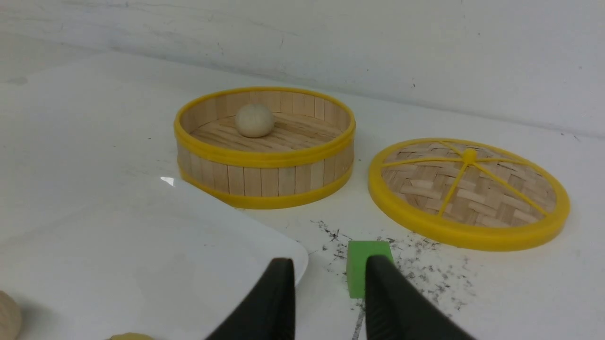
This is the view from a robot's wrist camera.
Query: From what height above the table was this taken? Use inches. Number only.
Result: 10.5
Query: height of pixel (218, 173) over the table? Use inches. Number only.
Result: 1.5
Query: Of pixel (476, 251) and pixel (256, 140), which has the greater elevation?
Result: pixel (256, 140)
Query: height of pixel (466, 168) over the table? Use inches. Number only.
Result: 1.5
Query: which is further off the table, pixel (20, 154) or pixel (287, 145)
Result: pixel (287, 145)
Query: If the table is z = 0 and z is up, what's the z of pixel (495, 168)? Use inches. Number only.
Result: 1.4
